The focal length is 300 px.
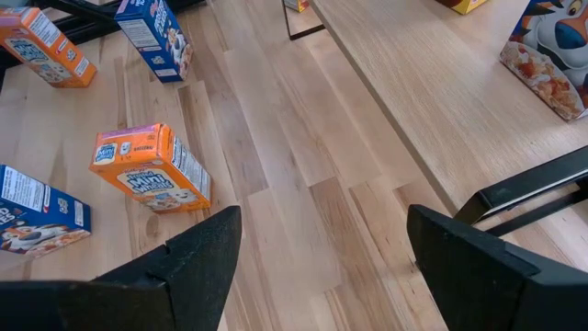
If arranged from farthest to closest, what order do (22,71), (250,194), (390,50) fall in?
(22,71) → (250,194) → (390,50)

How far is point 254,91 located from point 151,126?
20.2 cm

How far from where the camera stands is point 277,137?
0.412m

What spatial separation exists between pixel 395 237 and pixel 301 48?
335 millimetres

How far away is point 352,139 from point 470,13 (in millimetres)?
185

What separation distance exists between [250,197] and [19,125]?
435mm

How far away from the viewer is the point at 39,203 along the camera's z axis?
313 millimetres

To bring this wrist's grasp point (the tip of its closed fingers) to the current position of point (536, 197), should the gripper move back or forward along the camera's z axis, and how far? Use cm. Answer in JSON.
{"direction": "forward", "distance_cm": 4.7}

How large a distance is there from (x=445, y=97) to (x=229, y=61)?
0.378 m

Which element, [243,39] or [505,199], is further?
[243,39]

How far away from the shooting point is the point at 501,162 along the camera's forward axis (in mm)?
196

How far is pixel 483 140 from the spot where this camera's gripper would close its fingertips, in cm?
15.6

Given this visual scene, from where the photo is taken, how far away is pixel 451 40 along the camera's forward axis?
10.02 inches

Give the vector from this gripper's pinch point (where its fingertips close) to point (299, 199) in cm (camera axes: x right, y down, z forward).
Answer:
(-1.1, 2.3, 25.4)

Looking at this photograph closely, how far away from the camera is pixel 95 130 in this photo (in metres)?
0.464

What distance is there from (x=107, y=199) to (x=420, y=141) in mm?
398

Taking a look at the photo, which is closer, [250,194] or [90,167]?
[90,167]

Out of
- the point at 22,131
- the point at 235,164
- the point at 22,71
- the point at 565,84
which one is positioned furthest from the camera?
the point at 22,71

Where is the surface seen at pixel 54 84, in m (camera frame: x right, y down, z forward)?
(-0.429, -0.143, 0.516)

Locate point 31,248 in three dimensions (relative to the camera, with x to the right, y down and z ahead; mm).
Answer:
(-318, 98, 349)

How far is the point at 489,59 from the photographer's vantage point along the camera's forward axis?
239 mm

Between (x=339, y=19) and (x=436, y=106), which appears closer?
(x=436, y=106)

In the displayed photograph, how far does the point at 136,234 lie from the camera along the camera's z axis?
369 millimetres

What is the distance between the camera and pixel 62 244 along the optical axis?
366 millimetres

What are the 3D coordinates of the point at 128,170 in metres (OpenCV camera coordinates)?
(-0.165, 0.005, 0.284)

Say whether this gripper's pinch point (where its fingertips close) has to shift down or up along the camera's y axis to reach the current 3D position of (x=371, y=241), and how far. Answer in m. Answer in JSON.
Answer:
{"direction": "down", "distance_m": 0.065}

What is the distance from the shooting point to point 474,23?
261 millimetres
